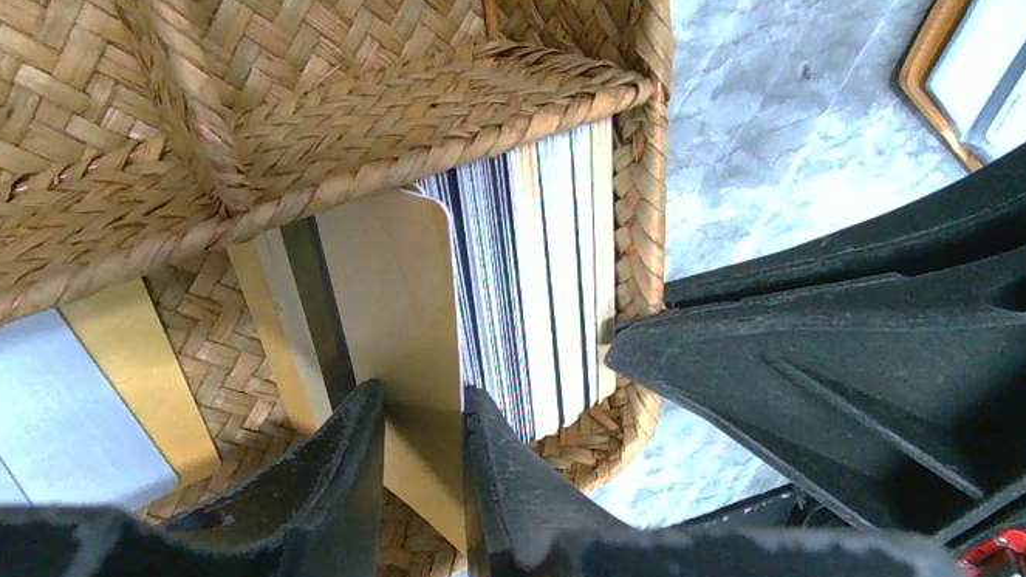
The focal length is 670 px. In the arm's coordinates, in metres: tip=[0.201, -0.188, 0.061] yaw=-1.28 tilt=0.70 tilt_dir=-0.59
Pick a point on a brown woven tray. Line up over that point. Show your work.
Brown woven tray: pixel (82, 113)
Where the gripper would land: (342, 317)
Gap right in the image ≈ -0.052 m
Gap up in the image ≈ 0.059 m
Image right, in the arm's axes = (cos(yaw), sin(yaw)) = (cos(-1.28), sin(-1.28)) = (0.287, -0.958)
Image up, in the arm's axes = (-sin(yaw), cos(yaw)) = (0.958, 0.287)
Move = gap right × image right + gap up × image up = -0.052 × (0.287, -0.958) + 0.059 × (0.958, 0.287) = (0.042, 0.067) m
Target = tip + move = (0.201, -0.188) + (0.042, 0.067) = (0.243, -0.121) m
Length of the move = √(0.042² + 0.067²) = 0.079 m
Lined up before the move (within 0.02 m)? 0.079 ≥ 0.02, so no
